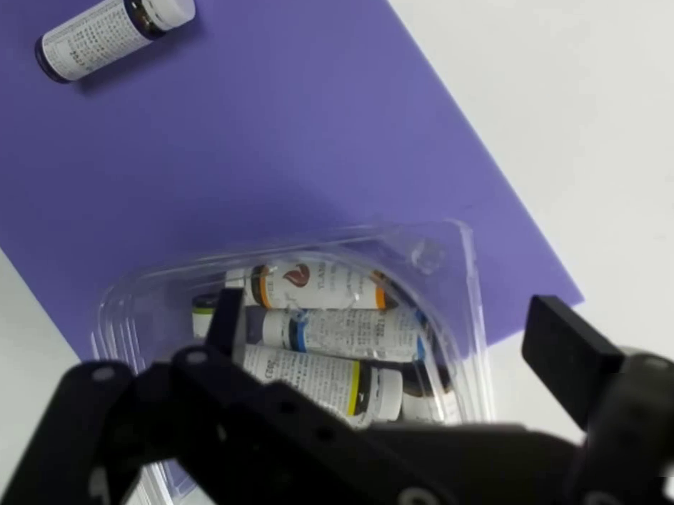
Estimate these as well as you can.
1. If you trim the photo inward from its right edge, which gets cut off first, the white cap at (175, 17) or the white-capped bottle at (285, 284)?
the white-capped bottle
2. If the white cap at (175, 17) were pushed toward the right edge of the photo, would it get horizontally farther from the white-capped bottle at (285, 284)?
no
